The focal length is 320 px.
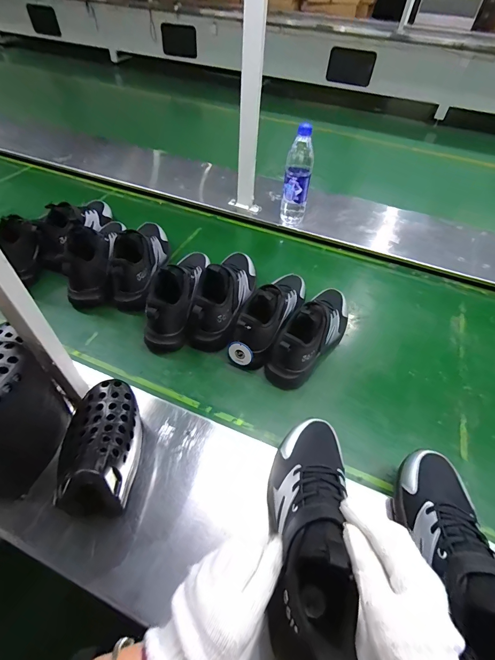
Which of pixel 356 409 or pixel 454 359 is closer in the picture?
pixel 356 409

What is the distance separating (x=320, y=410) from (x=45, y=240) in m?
0.678

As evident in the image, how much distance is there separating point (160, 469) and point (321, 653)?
0.270 m

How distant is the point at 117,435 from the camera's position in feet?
1.205

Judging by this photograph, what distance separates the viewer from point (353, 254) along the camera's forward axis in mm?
833

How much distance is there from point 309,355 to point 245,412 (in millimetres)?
144

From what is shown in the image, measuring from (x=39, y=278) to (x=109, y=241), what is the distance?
0.177m

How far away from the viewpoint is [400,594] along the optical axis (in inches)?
9.93

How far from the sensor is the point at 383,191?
2.149 m

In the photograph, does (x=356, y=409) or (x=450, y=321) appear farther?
(x=450, y=321)

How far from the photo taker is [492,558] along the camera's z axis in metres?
0.316

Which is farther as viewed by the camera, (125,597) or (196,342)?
(196,342)

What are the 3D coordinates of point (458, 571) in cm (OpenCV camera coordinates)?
(19.9, 22.7, 29.7)

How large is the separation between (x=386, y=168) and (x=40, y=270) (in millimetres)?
2160

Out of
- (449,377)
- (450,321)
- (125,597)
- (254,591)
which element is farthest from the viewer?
(450,321)

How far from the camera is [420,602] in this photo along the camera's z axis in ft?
0.824

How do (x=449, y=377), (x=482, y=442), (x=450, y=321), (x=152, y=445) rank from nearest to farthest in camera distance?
(x=152, y=445), (x=482, y=442), (x=449, y=377), (x=450, y=321)

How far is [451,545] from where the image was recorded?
32.2 centimetres

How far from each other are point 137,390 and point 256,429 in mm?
206

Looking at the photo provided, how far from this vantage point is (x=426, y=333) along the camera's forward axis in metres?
0.666

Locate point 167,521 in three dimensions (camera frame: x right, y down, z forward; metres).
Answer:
(-0.102, 0.243, 0.401)

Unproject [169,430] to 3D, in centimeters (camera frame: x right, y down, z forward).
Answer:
(-11.8, 15.2, 48.0)

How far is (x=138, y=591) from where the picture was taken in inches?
14.27
